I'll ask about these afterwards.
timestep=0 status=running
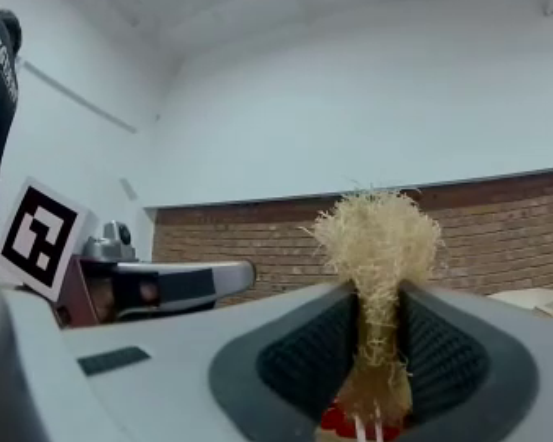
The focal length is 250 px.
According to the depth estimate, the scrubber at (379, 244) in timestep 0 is 0.09 m from the camera.
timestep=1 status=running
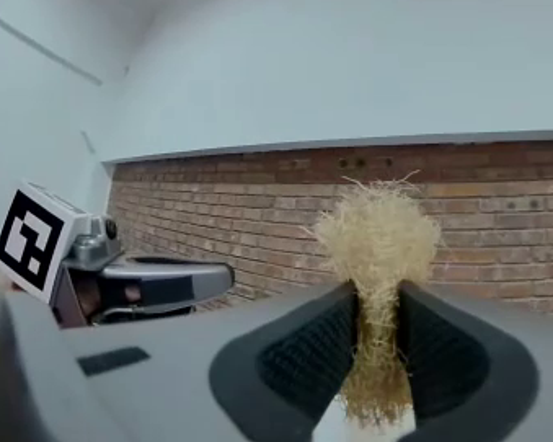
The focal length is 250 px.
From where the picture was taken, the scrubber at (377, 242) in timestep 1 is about 0.09 m away.
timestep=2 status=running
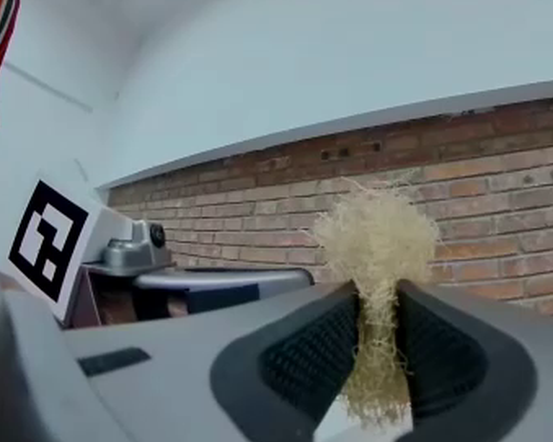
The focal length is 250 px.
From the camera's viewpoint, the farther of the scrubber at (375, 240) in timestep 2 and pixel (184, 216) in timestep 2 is pixel (184, 216) in timestep 2.
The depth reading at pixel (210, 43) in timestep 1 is 1.48 m.
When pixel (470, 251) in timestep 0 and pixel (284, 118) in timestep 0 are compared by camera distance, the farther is pixel (284, 118) in timestep 0.
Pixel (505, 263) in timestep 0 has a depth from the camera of 1.02 m.
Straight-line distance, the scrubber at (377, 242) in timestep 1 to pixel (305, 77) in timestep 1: 1.08 m.
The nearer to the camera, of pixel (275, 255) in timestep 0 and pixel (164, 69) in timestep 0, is pixel (275, 255) in timestep 0.
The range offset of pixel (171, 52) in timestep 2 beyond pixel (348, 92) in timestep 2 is 1.06 m.
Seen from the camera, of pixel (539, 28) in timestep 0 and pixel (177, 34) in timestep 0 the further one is pixel (177, 34) in timestep 0.
